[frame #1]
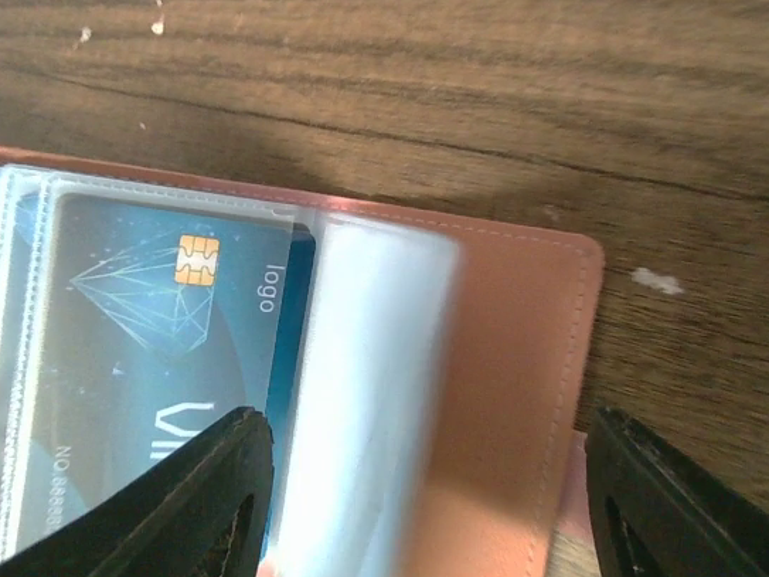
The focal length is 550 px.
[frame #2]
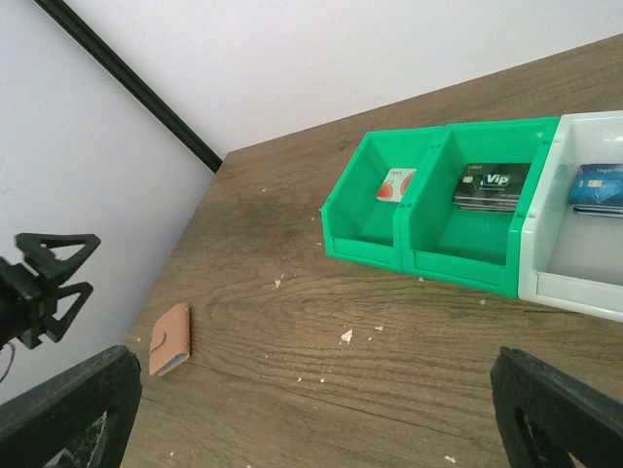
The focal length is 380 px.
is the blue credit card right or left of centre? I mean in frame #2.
right

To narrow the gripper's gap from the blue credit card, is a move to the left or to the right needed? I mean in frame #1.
left

